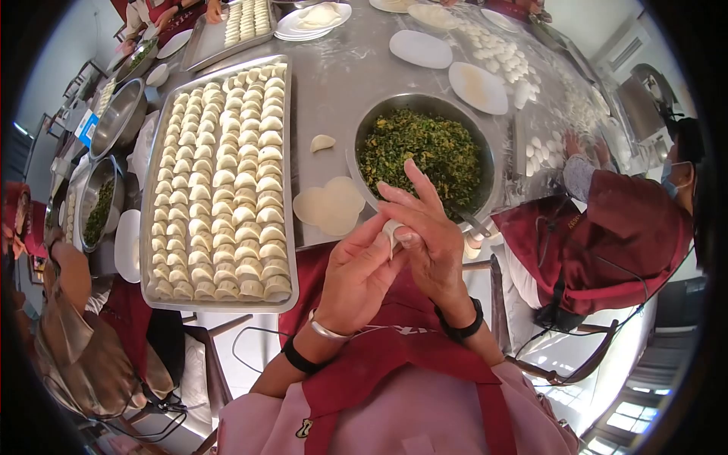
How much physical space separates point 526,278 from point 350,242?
56.1 centimetres

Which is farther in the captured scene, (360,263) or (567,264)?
(567,264)

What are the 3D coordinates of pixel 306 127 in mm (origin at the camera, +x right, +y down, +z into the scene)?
(-116, -205, 490)

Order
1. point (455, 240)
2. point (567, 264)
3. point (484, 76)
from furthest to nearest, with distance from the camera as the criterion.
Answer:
point (484, 76) > point (567, 264) > point (455, 240)

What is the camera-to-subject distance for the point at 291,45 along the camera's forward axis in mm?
533

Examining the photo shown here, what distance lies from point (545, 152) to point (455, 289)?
1.917 feet

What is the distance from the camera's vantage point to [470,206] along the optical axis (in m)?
0.401

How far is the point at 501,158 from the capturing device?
19.11 inches

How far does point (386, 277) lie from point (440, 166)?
0.862 feet

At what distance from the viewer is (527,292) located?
50.4cm

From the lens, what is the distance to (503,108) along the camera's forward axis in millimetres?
496

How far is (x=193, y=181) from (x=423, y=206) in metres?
0.466

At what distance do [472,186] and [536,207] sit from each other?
369mm

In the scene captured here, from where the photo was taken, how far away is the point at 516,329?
518 millimetres

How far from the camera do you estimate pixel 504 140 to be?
0.498 metres

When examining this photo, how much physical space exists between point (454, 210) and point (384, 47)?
514mm

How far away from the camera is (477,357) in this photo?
0.220 metres

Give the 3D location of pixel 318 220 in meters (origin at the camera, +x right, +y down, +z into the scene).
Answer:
(-0.073, 0.005, 0.430)

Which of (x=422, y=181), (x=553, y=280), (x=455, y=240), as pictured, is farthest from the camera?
(x=553, y=280)

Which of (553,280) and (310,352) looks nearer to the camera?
(310,352)

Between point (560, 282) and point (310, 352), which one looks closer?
point (310, 352)

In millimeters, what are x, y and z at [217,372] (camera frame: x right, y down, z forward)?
(-457, 503, 528)

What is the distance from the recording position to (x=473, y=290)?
3.588 feet
